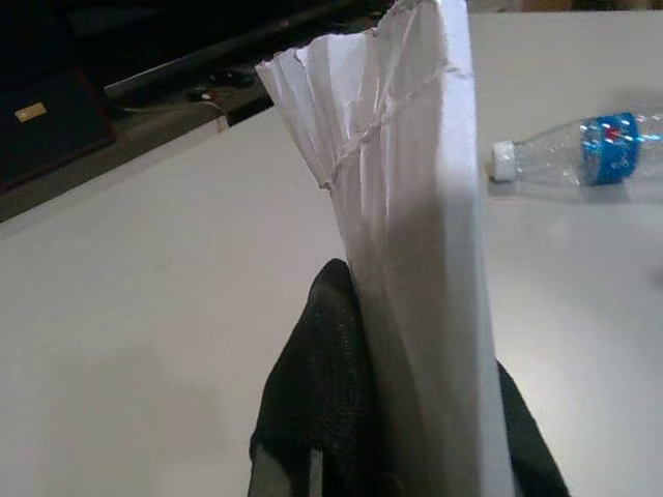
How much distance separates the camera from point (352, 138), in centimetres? Roughly 9.0cm
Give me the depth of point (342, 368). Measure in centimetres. Roughly 6.2cm
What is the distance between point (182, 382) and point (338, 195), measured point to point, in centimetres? Roughly 20.7cm
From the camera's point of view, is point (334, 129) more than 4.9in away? No
